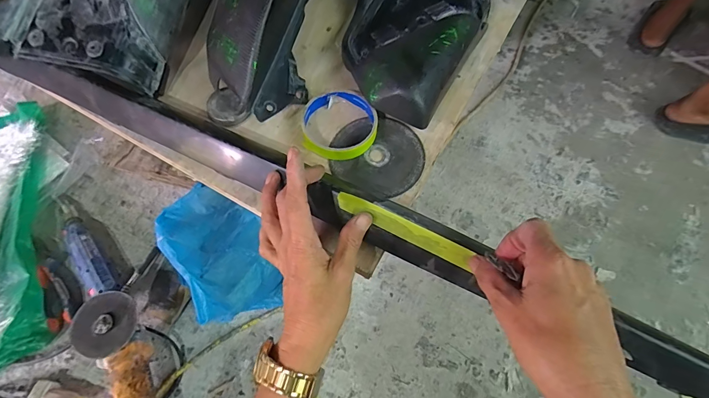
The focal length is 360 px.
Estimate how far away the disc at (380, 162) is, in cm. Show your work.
Opposite edges: (353, 187), (415, 133)
Actual size ≈ 9.2 cm
Size in pixels = sqrt((415 - 353)^2 + (187 - 133)^2) = 82 px
Distance from the camera = focal length * actual size / size in pixels = 360 * 9.2 / 82 = 40.4 cm
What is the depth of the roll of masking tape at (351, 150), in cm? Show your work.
Opposite edges: (301, 124), (376, 124)
Actual size ≈ 8.3 cm
Size in pixels = 376 - 301 = 75 px
Distance from the camera = focal length * actual size / size in pixels = 360 * 8.3 / 75 = 39.8 cm
